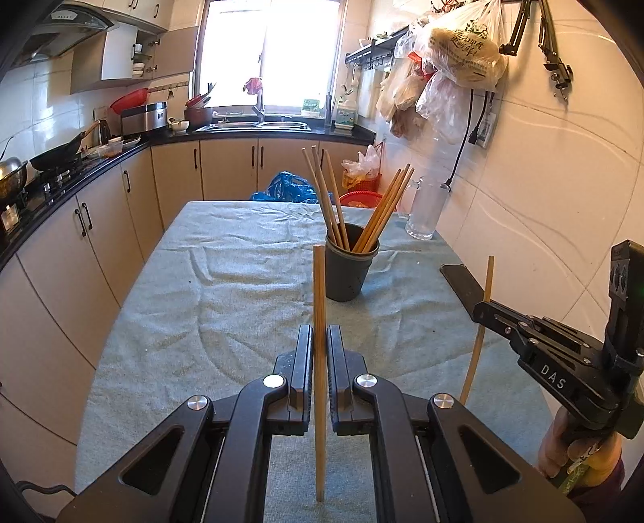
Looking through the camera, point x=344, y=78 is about 148.5 cm away.
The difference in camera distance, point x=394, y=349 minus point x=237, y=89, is -118.5 cm.
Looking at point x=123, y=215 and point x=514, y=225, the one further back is point x=123, y=215.
